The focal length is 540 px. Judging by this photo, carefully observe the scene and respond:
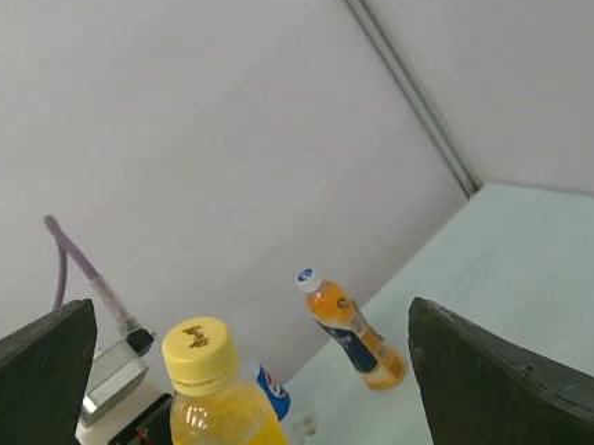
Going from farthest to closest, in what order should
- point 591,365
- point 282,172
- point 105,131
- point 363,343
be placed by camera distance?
1. point 282,172
2. point 105,131
3. point 363,343
4. point 591,365

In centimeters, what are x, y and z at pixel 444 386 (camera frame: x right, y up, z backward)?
(3.3, -3.7, -12.4)

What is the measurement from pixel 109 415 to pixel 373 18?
2.647ft

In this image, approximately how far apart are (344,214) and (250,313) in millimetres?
245

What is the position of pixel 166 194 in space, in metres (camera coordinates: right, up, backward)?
(-0.210, 0.045, -0.856)

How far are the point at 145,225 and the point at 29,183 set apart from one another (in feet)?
0.60

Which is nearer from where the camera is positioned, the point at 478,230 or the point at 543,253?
the point at 543,253

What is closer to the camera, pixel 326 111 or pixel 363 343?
pixel 363 343

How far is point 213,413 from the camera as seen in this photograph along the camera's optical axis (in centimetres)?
22.9

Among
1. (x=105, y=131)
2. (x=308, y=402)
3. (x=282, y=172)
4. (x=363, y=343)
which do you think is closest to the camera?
(x=363, y=343)

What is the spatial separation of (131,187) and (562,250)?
25.34 inches

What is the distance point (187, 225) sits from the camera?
87.9cm

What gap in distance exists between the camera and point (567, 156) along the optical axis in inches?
32.70

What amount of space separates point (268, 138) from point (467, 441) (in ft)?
2.71

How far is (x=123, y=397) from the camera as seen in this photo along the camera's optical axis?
30.8cm

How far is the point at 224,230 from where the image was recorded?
2.973 ft

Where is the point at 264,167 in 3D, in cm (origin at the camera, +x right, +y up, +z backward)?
(-5.6, 9.1, -91.6)

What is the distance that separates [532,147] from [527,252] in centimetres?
16.9

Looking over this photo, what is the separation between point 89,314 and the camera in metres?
0.14

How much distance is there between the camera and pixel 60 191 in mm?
789

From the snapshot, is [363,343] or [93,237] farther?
[93,237]

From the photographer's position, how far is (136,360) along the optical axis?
0.30 m

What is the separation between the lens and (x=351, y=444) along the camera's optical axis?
2.448 feet
